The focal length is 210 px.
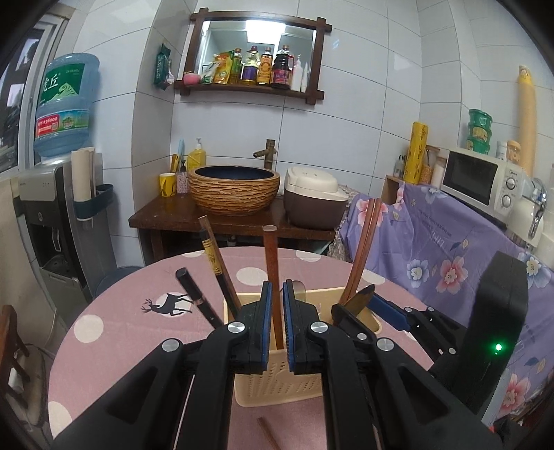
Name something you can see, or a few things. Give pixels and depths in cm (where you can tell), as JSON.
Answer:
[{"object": "floral-covered counter", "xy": [449, 248], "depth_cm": 65.8}, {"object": "brown chopstick", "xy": [271, 256], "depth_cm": 11.8}, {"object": "loose chopstick", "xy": [268, 433]}, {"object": "cream plastic utensil holder", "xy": [277, 387], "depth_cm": 18.4}, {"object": "water dispenser", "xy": [48, 207]}, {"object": "pink polka-dot table", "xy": [113, 333], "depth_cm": 25.2}]

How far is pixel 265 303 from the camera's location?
96mm

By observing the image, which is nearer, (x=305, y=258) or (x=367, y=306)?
(x=367, y=306)

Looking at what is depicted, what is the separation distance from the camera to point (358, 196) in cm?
83.6

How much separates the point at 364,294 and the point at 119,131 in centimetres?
89.7

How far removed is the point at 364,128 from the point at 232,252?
1.029 metres

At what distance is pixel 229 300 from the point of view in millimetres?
180

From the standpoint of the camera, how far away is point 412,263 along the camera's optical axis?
852 mm

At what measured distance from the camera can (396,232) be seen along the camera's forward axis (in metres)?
0.790

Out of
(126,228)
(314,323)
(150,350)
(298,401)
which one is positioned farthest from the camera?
(126,228)

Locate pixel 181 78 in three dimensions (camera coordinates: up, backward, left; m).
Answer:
(0.815, -0.818, 0.510)

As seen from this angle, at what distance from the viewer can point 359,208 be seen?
79.2 cm

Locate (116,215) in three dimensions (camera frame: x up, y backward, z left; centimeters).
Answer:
(7.0, -70.7, 67.8)

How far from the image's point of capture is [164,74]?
602 millimetres

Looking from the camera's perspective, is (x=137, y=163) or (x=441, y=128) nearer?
(x=137, y=163)

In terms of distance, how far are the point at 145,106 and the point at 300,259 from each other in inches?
32.78

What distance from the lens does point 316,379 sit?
7.71 inches

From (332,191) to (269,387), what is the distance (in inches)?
24.64
